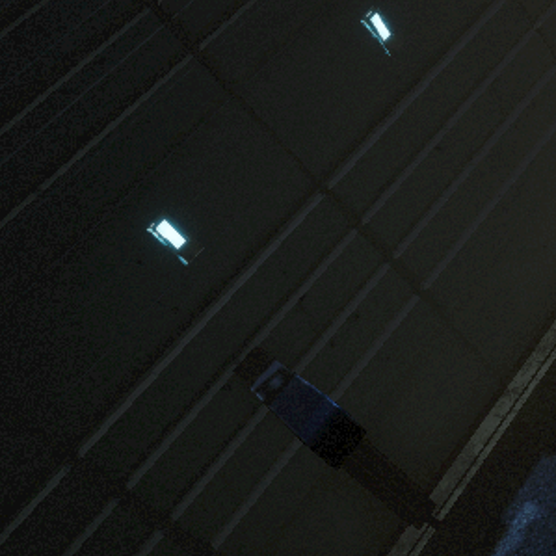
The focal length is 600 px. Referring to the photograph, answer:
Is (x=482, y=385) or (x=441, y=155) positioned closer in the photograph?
(x=441, y=155)

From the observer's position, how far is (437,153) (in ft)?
37.2

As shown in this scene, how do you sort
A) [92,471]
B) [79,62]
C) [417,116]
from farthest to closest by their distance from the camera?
1. [417,116]
2. [92,471]
3. [79,62]

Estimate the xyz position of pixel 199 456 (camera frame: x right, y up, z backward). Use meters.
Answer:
(-1.20, -2.95, -10.55)

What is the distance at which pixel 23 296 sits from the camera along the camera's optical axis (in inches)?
385

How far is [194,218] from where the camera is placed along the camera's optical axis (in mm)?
10361

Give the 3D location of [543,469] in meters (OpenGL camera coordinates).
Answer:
(4.79, -3.42, -10.22)

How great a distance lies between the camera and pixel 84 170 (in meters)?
9.63

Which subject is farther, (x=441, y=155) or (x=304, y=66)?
(x=441, y=155)

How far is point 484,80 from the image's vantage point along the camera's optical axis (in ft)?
38.3

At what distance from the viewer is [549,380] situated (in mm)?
11538

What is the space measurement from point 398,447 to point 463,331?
2.69m

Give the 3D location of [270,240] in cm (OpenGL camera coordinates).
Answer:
(-5, 71, -1091)

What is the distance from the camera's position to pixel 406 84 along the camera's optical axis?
36.9ft

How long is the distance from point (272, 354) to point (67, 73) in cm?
554

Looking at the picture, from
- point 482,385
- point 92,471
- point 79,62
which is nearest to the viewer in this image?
point 79,62

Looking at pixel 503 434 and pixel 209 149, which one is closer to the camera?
pixel 209 149

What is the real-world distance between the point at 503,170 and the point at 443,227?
6.25 feet

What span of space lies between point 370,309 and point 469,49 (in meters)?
5.62

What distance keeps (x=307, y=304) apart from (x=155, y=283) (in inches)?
103

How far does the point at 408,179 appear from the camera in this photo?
11191 millimetres

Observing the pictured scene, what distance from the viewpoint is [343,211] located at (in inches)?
445

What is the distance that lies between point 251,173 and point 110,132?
2334mm
